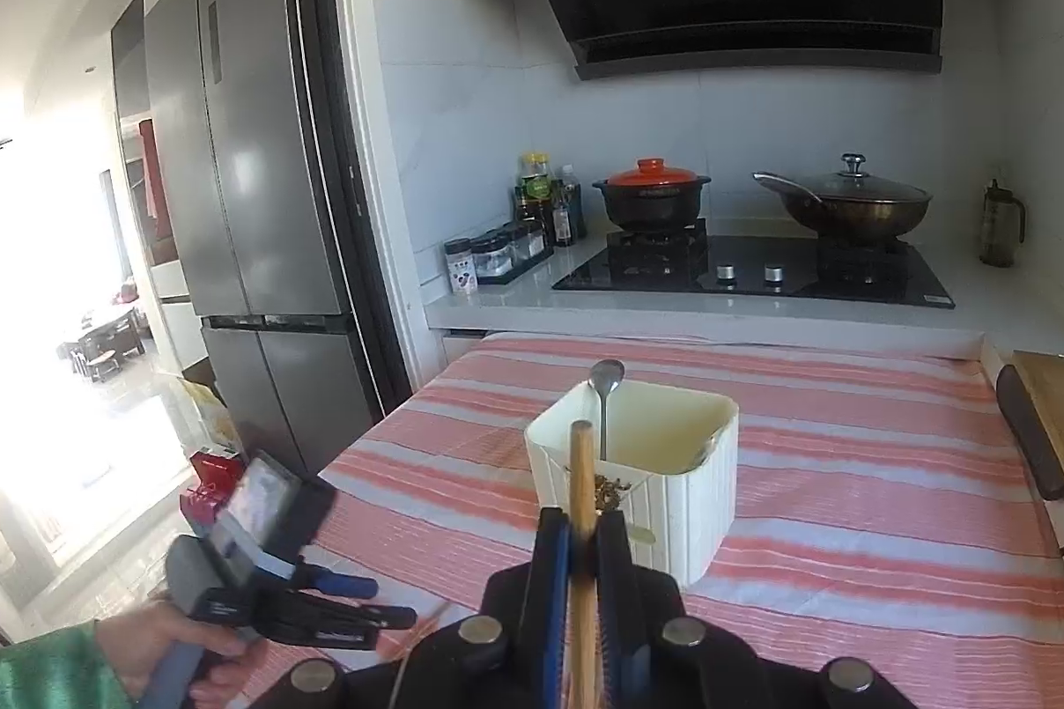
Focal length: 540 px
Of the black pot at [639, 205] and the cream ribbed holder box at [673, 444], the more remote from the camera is the black pot.
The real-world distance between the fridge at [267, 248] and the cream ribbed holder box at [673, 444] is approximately forty-four inches.
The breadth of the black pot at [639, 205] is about eight inches.
